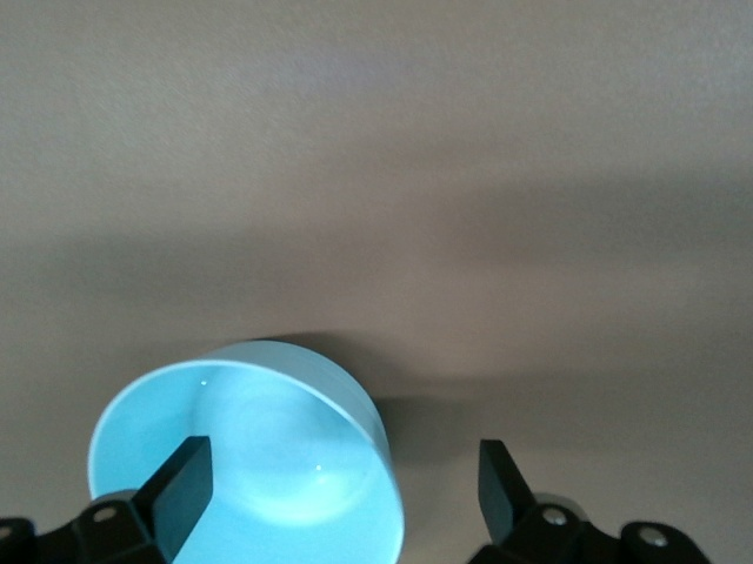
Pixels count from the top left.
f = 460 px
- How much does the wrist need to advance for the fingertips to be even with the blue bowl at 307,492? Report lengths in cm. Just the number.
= 4.6
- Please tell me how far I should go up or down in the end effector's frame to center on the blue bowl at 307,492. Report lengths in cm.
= 4.5 down
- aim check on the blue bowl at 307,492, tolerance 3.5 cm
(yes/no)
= no
